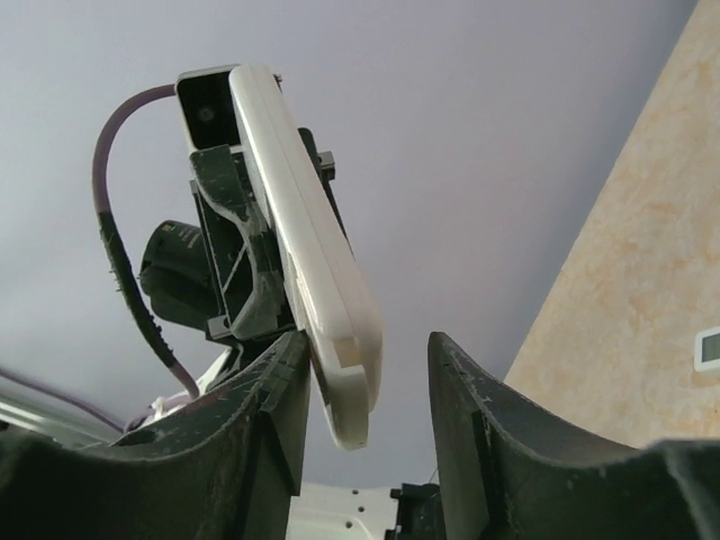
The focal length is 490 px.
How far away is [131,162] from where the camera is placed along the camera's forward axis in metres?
0.732

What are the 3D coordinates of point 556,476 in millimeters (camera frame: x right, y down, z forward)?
(17, 18, 41)

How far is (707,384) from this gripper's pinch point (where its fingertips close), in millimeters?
370

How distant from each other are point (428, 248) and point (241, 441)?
69.8 cm

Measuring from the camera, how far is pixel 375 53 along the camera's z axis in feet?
2.292

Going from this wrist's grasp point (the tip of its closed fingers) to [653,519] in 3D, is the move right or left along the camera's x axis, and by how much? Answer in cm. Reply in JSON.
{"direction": "right", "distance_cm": 1.7}

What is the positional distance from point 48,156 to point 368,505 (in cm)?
66.2

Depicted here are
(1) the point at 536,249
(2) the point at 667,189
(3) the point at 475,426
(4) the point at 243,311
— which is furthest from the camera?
(1) the point at 536,249

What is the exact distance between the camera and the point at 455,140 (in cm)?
72.3

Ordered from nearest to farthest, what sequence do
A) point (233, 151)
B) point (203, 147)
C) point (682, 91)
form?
point (233, 151) → point (203, 147) → point (682, 91)

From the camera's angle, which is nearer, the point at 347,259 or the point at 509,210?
the point at 347,259

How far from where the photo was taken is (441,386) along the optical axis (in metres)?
0.114

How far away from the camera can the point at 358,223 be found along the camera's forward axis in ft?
2.456

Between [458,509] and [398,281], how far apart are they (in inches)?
26.77

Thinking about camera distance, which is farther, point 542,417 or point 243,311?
point 243,311

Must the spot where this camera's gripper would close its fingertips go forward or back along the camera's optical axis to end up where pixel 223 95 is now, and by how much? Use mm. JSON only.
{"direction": "forward", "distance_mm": 126}

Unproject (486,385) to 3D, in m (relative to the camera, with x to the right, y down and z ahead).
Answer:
(0.026, 0.023, 0.098)

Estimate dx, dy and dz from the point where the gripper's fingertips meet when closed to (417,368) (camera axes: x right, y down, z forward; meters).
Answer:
(0.093, 0.140, 0.647)

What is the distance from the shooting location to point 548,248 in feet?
2.474

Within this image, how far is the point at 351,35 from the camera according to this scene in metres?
0.694

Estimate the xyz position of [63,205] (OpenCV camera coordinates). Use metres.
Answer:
(-0.445, -0.097, 0.746)

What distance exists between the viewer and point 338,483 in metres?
0.839

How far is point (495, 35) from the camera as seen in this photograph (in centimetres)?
69.3

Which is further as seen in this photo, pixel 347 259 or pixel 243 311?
pixel 243 311

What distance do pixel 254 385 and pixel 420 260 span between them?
673 mm

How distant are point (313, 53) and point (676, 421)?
0.629m

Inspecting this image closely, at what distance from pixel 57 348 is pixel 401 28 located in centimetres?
72.5
